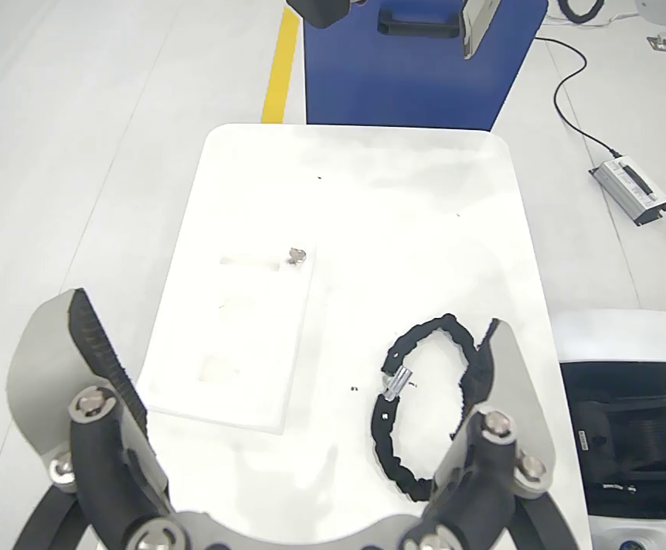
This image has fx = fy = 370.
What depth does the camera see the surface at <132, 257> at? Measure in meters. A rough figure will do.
Looks like 1.32 meters.
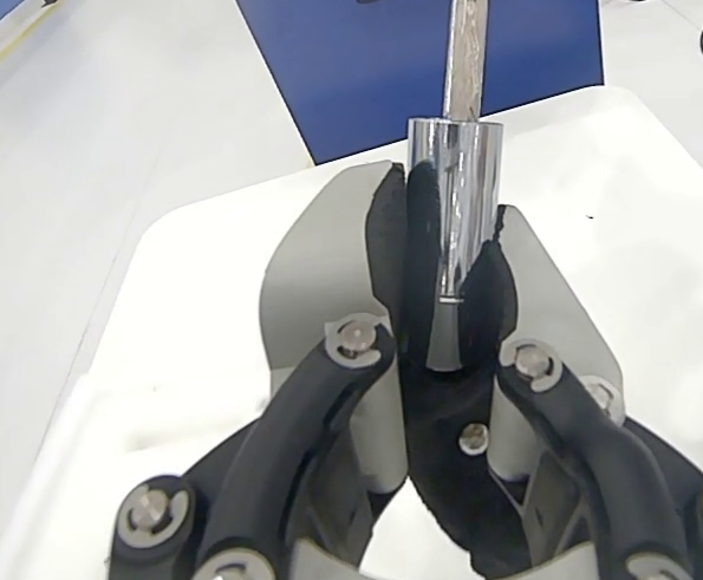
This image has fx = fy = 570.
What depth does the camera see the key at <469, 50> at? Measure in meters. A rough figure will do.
Looks like 0.10 meters.
